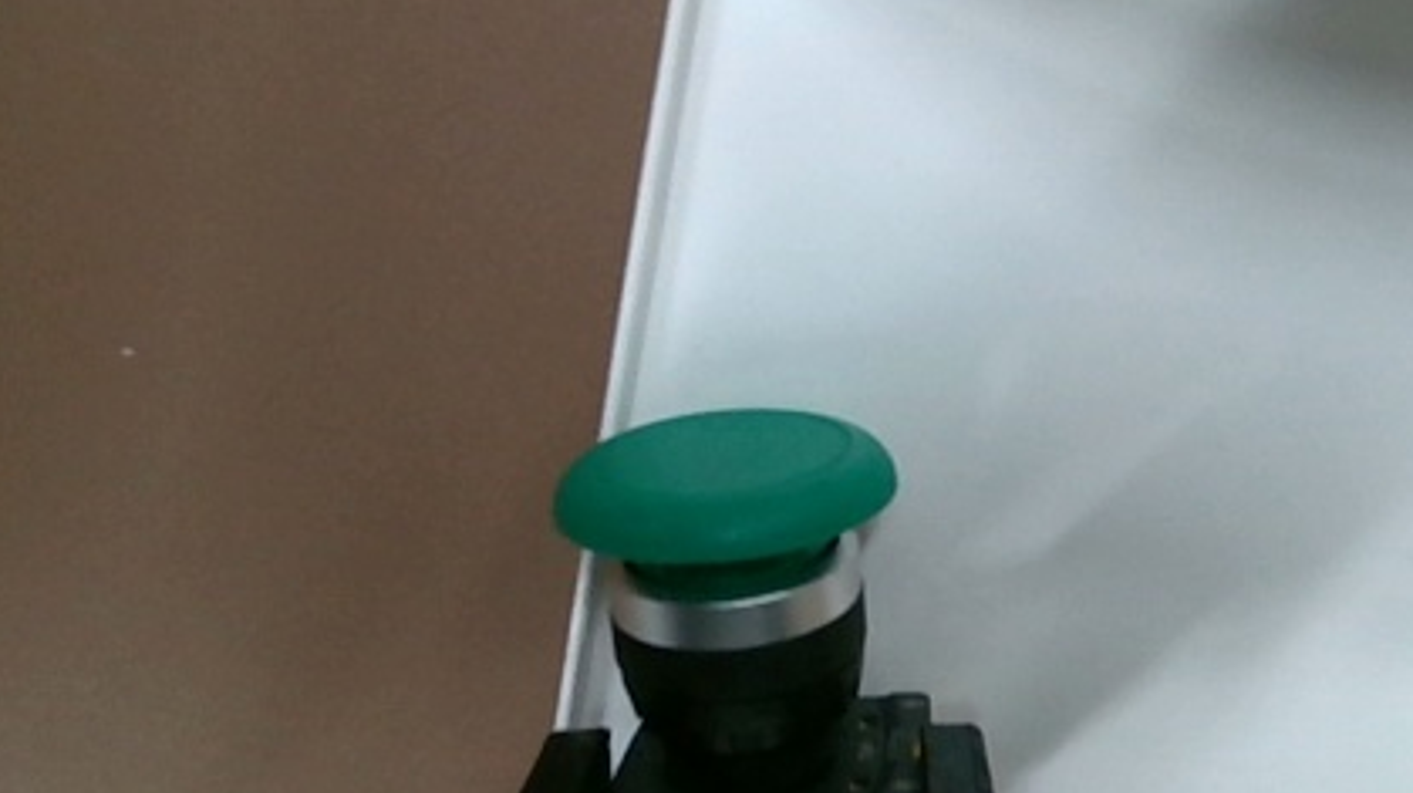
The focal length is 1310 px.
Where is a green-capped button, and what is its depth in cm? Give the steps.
Position in the image: (709, 501)
Edges: (558, 502), (888, 502)
Size in pixels = 888 - 558 = 330 px
Real size ≈ 3.6 cm
Depth = focal length * real size / size in pixels = 1310 * 3.6 / 330 = 14.3 cm
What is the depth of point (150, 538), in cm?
26.6
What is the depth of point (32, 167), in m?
0.25
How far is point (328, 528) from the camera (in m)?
0.26
